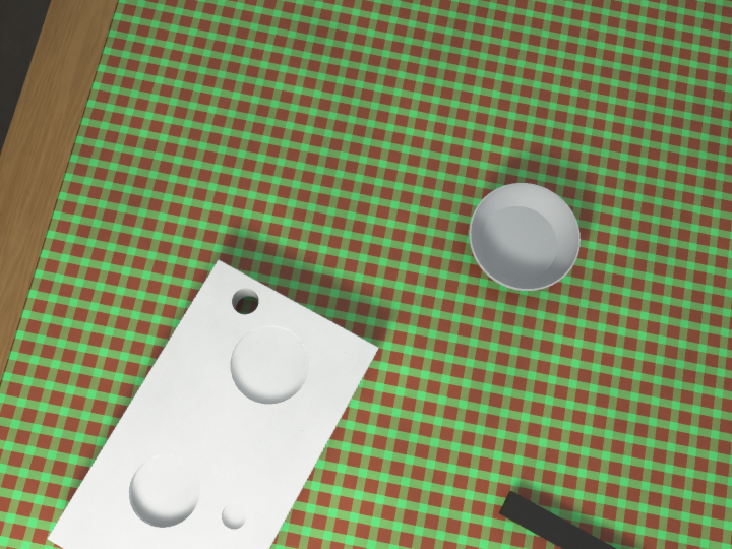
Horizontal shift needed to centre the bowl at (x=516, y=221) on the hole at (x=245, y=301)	20.8 centimeters
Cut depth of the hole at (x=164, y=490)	0.8 centimeters
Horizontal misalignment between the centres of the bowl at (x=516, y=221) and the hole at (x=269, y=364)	20.7 centimeters
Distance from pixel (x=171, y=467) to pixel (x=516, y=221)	30.8 centimeters
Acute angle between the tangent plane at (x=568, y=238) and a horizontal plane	57 degrees
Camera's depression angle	76 degrees
